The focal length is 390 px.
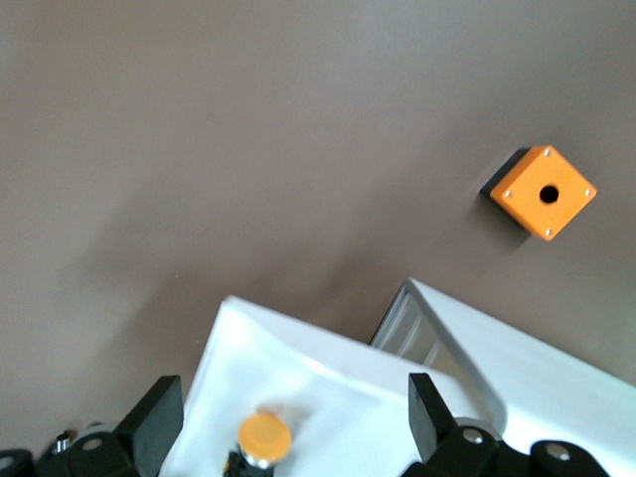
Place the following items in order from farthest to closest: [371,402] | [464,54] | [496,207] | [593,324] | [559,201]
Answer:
[593,324] → [496,207] → [464,54] → [559,201] → [371,402]

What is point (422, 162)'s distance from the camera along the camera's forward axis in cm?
47.0

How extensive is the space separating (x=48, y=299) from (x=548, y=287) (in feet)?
2.198

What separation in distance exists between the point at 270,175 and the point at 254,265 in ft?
0.390

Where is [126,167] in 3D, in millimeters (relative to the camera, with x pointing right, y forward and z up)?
(-242, 478, 91)

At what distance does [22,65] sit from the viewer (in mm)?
455

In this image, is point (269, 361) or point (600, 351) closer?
point (269, 361)

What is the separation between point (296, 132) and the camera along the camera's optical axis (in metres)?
0.466

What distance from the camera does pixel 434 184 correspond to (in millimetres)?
475

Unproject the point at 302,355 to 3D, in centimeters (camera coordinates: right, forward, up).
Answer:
(-1.0, 22.2, -6.7)

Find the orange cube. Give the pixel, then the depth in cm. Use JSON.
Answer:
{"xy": [544, 193], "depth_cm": 41.9}

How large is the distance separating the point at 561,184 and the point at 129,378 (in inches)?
23.76

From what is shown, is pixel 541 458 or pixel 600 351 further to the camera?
pixel 600 351

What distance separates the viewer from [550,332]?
1.686 feet

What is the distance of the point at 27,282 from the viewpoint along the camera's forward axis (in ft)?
1.687

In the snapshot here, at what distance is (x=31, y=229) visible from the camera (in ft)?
1.634

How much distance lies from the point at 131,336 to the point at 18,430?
9.48 inches

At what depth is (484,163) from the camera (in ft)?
1.536
